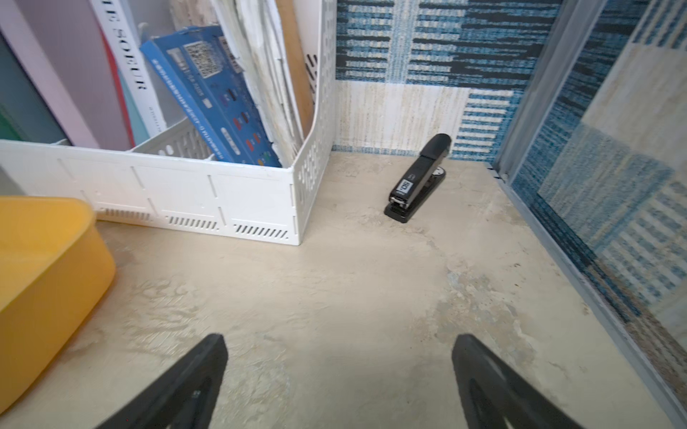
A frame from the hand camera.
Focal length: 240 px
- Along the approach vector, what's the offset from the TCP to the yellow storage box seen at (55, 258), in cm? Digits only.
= 7.1
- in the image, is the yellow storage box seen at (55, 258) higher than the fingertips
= yes
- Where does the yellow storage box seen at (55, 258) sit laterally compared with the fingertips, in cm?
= 19.5 left
